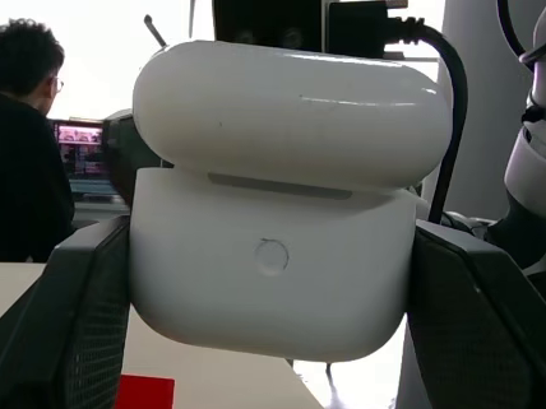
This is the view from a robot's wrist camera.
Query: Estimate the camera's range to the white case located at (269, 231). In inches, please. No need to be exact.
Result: 3 in
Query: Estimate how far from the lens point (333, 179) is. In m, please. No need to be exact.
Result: 0.08 m
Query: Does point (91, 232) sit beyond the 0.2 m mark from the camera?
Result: no
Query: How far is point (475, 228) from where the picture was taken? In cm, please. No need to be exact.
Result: 36 cm
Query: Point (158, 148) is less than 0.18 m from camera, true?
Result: yes
